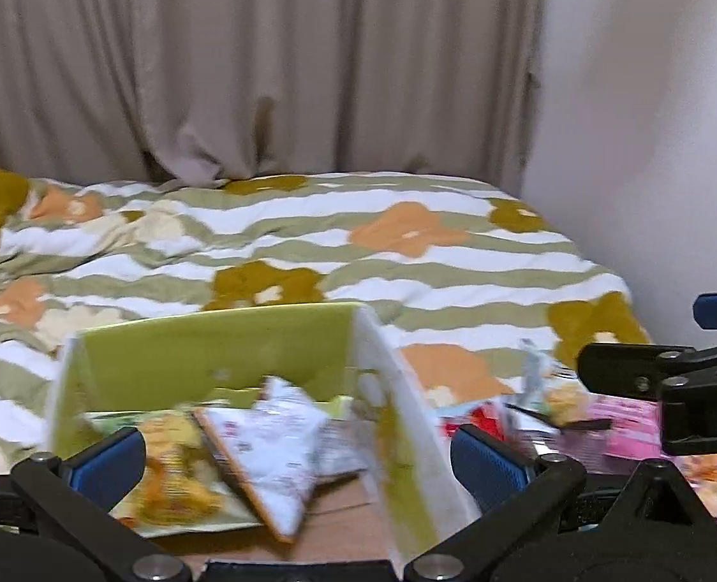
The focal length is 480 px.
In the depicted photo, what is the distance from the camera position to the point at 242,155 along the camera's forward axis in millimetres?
1331

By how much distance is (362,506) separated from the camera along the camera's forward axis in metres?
0.38

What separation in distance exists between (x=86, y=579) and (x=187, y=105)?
54.00 inches

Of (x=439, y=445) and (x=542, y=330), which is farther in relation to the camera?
(x=542, y=330)

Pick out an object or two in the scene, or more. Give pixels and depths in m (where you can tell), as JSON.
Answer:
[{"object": "wall", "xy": [690, 70]}, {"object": "white-and-orange pack", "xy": [272, 453], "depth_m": 0.327}, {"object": "red pack", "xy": [483, 422]}, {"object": "yellow pack", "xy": [173, 472], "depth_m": 0.288}, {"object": "green box", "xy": [217, 351], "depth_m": 0.386}]

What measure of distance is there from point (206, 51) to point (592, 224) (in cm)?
120.5

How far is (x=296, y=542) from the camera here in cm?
34.2

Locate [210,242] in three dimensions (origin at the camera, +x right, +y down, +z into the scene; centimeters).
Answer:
(-33.7, -11.5, 105.4)

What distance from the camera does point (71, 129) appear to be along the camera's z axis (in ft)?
3.87

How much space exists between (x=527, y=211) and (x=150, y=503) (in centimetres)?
130.2

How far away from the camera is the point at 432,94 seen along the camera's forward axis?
1.42 m

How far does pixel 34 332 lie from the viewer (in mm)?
724

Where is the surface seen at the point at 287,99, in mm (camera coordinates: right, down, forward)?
(-190, -551, 1269)

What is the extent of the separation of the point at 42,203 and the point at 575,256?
4.418 ft

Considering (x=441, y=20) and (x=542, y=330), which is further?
(x=441, y=20)

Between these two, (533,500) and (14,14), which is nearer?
(533,500)

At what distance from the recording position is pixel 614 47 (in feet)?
3.51

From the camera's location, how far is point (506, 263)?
1088 millimetres
